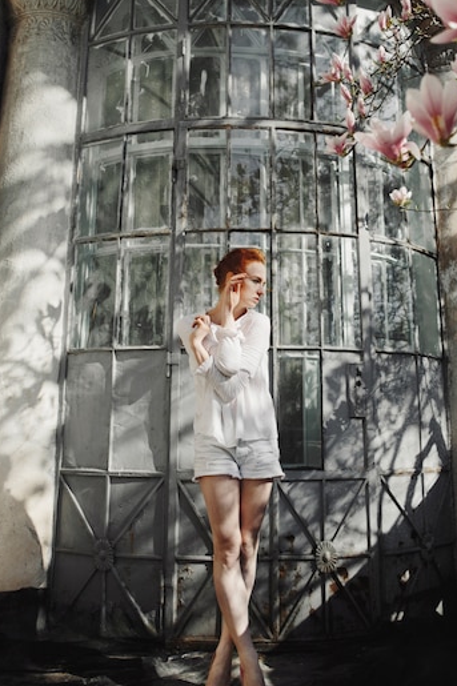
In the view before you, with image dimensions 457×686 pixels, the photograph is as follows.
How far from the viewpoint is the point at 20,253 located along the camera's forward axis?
4498 millimetres

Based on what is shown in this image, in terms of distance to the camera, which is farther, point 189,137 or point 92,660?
point 189,137

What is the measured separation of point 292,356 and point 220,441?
4.70 ft

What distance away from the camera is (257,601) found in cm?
396

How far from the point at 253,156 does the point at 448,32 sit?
334 cm

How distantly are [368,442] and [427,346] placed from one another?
39.2 inches

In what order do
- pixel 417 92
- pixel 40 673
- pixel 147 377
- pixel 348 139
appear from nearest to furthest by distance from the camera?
pixel 417 92 < pixel 348 139 < pixel 40 673 < pixel 147 377

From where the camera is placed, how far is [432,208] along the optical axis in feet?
16.3

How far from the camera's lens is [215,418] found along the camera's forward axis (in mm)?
2995

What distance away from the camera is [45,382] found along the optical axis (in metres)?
4.40

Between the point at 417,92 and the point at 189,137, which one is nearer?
the point at 417,92

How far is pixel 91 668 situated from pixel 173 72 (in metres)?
4.01

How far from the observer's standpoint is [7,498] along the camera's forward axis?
165 inches

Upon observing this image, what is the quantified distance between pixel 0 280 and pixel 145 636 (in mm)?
2576

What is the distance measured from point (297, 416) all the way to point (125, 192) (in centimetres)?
203

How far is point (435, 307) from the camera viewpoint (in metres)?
4.88

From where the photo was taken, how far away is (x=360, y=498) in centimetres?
419

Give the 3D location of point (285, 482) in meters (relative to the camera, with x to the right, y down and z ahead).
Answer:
(0.37, 0.91, 4.09)

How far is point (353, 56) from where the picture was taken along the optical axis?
4.73m

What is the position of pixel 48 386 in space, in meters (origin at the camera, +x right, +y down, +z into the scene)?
(-1.25, 0.30, 4.40)

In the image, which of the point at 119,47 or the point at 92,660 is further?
the point at 119,47

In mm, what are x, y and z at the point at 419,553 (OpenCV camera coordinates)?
(1316, 1451, 4353)

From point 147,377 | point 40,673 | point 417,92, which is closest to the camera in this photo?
point 417,92
